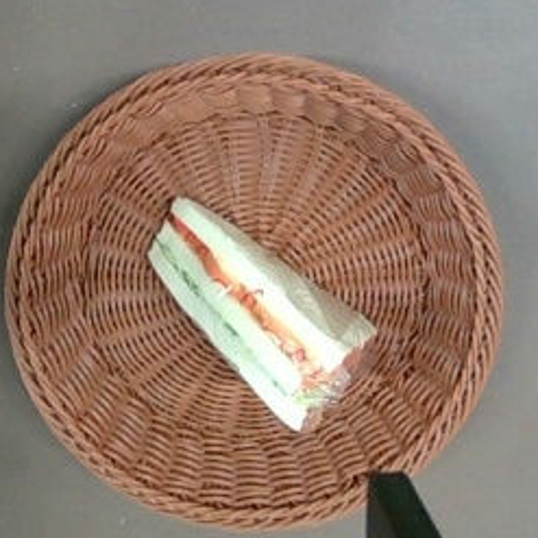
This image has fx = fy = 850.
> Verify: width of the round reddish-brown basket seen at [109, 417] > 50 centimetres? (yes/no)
No.
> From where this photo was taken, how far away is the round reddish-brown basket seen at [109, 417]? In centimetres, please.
Approx. 53.5 centimetres.
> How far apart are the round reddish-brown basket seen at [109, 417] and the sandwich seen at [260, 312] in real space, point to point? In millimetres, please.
Approx. 149 millimetres.
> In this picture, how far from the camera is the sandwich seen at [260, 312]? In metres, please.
Approx. 0.451 metres.
